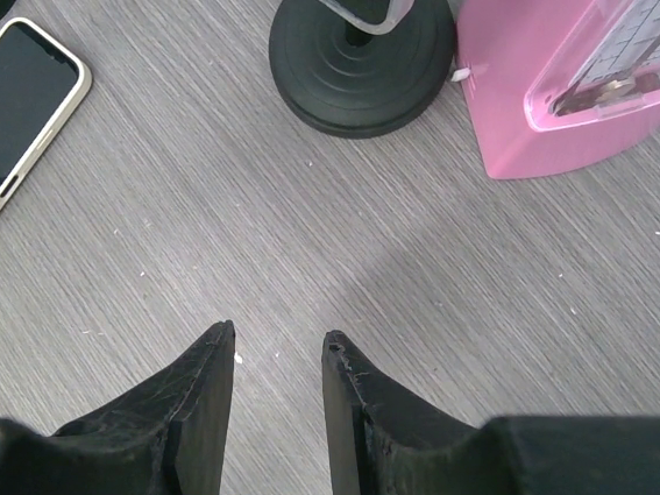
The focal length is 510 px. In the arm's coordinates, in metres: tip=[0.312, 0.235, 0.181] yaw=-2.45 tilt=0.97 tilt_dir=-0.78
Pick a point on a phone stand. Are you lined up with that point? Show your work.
Phone stand: pixel (360, 51)
Where the gripper would land if lowered vertically: (319, 329)
Gap right in the picture ≈ 0.027 m
Gap up in the picture ≈ 0.166 m
Picture right, in the arm's axes = (cos(yaw), sin(yaw)) = (cos(-2.45), sin(-2.45)) = (-0.770, -0.638)
Picture up, in the arm's axes = (-sin(yaw), cos(yaw)) = (0.638, -0.770)
Move = gap right × picture right + gap up × picture up = 0.027 × (-0.770, -0.638) + 0.166 × (0.638, -0.770) = (0.085, -0.145) m
Goal = tip + move = (0.312, 0.235) + (0.085, -0.145) = (0.397, 0.090) m
Distance to move = √(0.085² + (-0.145)²) = 0.168 m
Lined up (within 0.02 m)? 0.168 ≥ 0.02, so no
